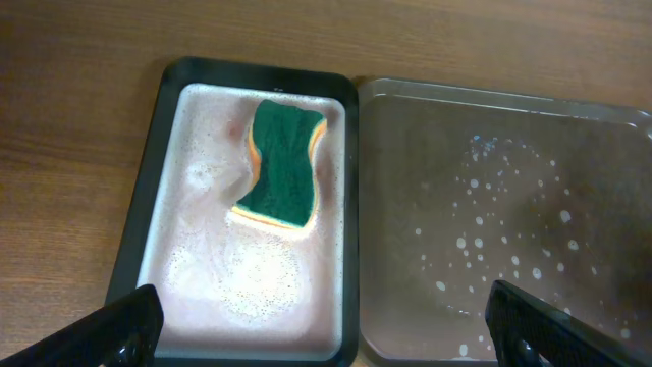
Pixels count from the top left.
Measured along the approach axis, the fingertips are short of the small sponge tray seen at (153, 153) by 21.8 cm.
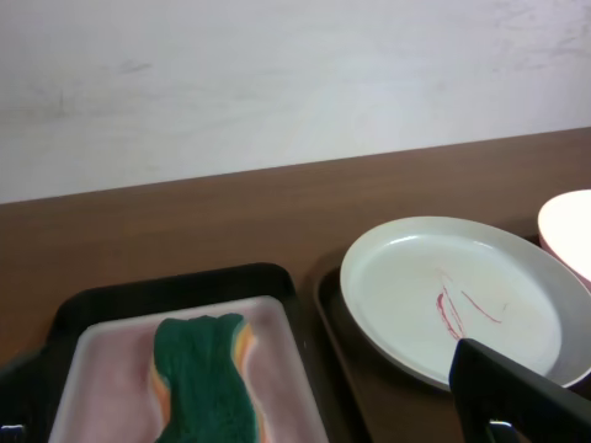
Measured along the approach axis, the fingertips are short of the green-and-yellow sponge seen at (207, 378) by 11.6 cm.
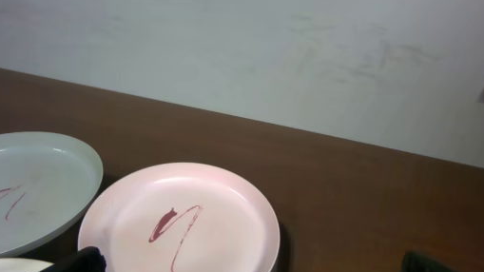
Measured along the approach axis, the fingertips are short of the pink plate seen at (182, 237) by 17.4 cm.
